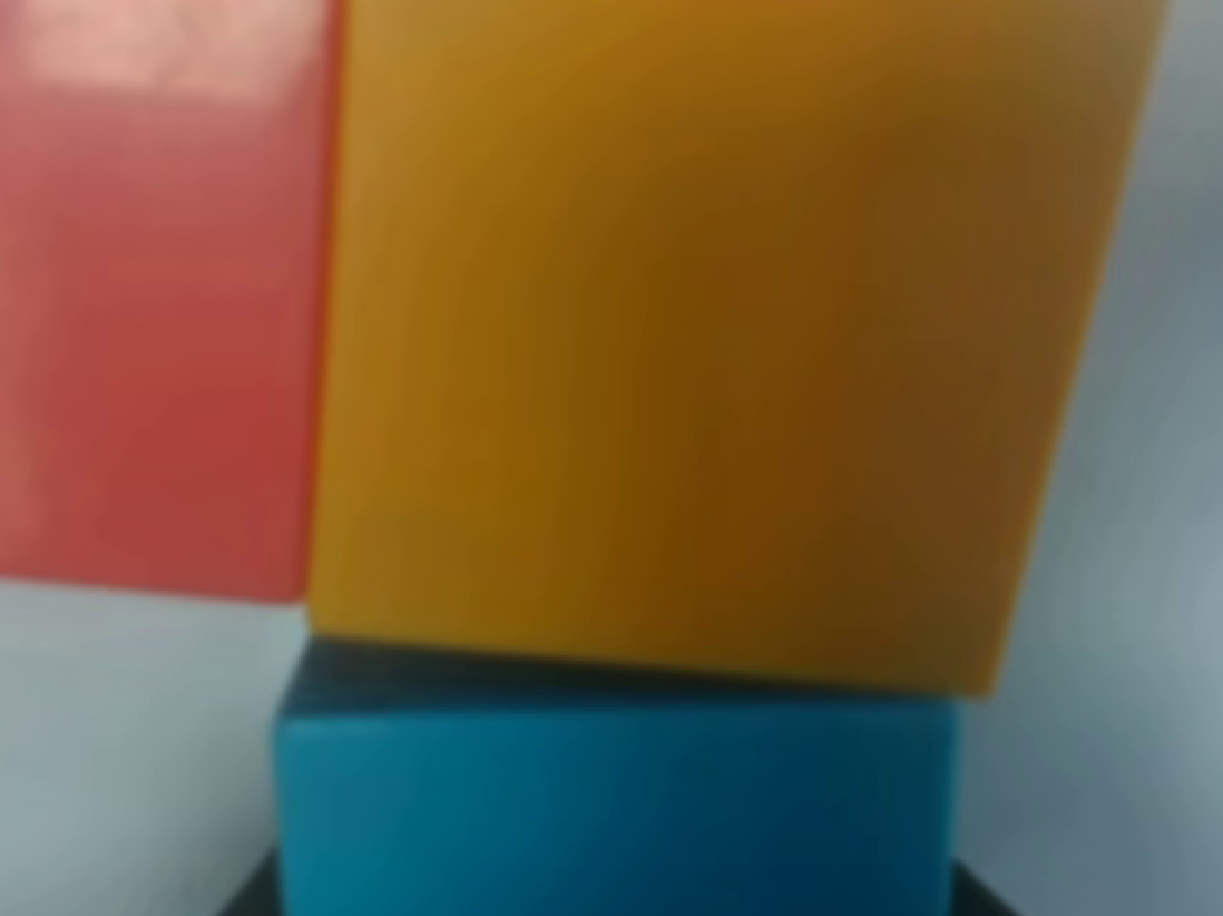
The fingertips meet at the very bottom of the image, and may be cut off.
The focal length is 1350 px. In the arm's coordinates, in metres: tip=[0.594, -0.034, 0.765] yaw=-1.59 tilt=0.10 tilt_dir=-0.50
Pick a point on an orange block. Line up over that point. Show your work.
Orange block: pixel (716, 284)
Where the gripper would land: (567, 874)
Error right in the image ~ 0.007 m
Error up in the image ~ 0.054 m
Image right, in the arm's axes = (cos(yaw), sin(yaw)) = (cos(-1.59), sin(-1.59)) = (-0.019, -1.000)
Image up, in the arm's axes = (-sin(yaw), cos(yaw)) = (1.000, -0.019)
Move = error right * image right + error up * image up = 0.007 * (-0.019, -1.000) + 0.054 * (1.000, -0.019) = (0.054, -0.008) m
New position = tip + move = (0.594, -0.034) + (0.054, -0.008) = (0.648, -0.042) m
Length of the move = sqrt(0.054**2 + (-0.008)**2) = 0.055 m
Lined up before moving (within 0.02 m)? 0.055 >= 0.02, so no
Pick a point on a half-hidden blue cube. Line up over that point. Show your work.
Half-hidden blue cube: pixel (551, 868)
Where the gripper would land: (567, 874)
Error right in the image ~ -0.003 m
Error up in the image ~ 0.013 m
Image right, in the arm's axes = (cos(yaw), sin(yaw)) = (cos(-1.59), sin(-1.59)) = (-0.019, -1.000)
Image up, in the arm's axes = (-sin(yaw), cos(yaw)) = (1.000, -0.019)
Move = error right * image right + error up * image up = -0.003 * (-0.019, -1.000) + 0.013 * (1.000, -0.019) = (0.013, 0.003) m
New position = tip + move = (0.594, -0.034) + (0.013, 0.003) = (0.607, -0.031) m
Length of the move = sqrt(0.013**2 + 0.003**2) = 0.013 m
Lined up before moving (within 0.02 m)? 0.013 < 0.02, so yes
